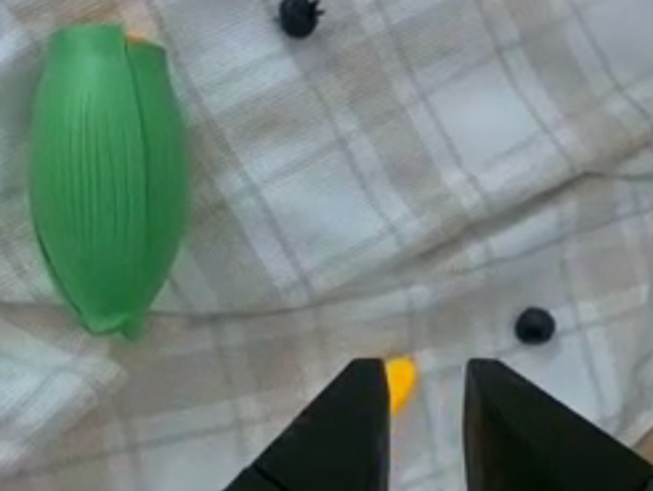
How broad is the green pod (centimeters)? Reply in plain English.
The green pod is roughly 4.4 centimeters across.

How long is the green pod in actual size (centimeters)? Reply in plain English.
At its longest, the green pod measures roughly 8.9 centimeters.

